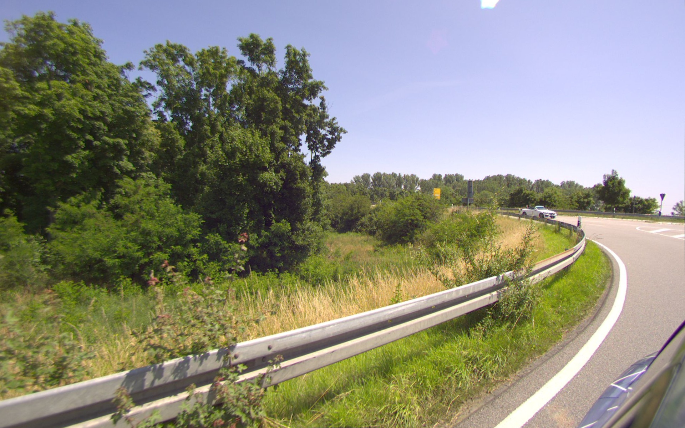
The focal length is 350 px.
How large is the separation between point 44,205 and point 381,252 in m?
30.5

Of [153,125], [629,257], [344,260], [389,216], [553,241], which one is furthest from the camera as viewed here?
[389,216]

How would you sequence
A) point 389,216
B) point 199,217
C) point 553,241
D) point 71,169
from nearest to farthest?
point 553,241 < point 199,217 < point 71,169 < point 389,216

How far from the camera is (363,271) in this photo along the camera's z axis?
88.9 feet

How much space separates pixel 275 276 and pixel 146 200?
9.67 m

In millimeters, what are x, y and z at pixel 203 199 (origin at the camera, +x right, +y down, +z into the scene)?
(-10360, -780, 27224)

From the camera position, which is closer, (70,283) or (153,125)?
(70,283)

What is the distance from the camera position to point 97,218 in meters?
20.7

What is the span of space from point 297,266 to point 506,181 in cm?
2209

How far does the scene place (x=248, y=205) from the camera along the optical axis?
23902 mm

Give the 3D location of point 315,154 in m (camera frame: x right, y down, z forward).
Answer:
(-2.66, -6.31, 42.08)

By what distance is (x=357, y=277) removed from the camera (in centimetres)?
2591

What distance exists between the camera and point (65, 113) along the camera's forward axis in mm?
20151

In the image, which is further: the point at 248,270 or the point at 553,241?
the point at 248,270

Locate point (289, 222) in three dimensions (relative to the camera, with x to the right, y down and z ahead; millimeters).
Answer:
(-3607, 869, 26233)

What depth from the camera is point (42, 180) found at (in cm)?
2269

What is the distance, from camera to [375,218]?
5594 cm

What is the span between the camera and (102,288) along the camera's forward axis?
2121 centimetres

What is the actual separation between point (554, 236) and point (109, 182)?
94.5 feet

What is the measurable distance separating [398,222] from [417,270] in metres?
18.7

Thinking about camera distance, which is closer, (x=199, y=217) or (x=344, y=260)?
(x=199, y=217)

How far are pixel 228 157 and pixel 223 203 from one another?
388 centimetres

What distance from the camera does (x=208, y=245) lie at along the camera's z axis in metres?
22.9
